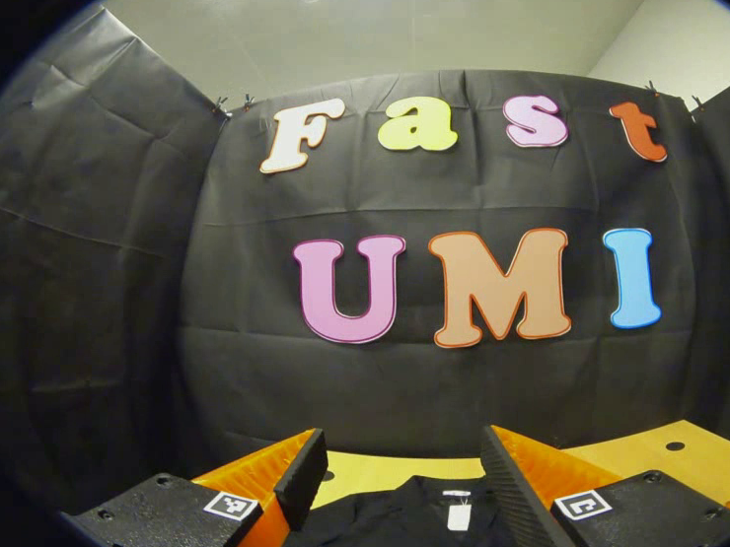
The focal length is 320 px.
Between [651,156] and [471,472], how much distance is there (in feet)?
3.586

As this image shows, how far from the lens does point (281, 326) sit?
829mm

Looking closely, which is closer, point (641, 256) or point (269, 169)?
point (641, 256)

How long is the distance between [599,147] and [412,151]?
0.548 meters

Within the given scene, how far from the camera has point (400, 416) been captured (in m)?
0.697

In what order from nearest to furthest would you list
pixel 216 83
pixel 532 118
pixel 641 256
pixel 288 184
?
1. pixel 641 256
2. pixel 532 118
3. pixel 288 184
4. pixel 216 83

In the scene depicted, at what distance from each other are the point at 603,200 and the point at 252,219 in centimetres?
102.2

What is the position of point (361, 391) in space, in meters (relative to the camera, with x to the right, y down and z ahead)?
(-0.016, 0.336, 0.734)

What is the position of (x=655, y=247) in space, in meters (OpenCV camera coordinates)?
(0.732, -0.084, 0.538)

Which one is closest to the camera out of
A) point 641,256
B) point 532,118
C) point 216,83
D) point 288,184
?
point 641,256

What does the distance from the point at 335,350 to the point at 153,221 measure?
713 mm

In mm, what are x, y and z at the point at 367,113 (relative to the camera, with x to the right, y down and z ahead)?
(-9, -589, 897)

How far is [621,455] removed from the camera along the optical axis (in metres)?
0.415

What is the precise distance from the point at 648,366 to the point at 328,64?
2761mm

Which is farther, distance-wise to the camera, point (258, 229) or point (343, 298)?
point (258, 229)

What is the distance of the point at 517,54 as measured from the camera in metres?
1.501

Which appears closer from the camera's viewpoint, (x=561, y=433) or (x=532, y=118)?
(x=561, y=433)

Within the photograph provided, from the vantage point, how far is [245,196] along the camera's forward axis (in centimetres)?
97.6

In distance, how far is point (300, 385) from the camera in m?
0.779

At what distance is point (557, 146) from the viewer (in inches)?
26.56

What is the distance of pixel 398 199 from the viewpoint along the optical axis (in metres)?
0.802

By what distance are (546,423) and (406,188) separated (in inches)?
30.68

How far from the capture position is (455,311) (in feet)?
2.298
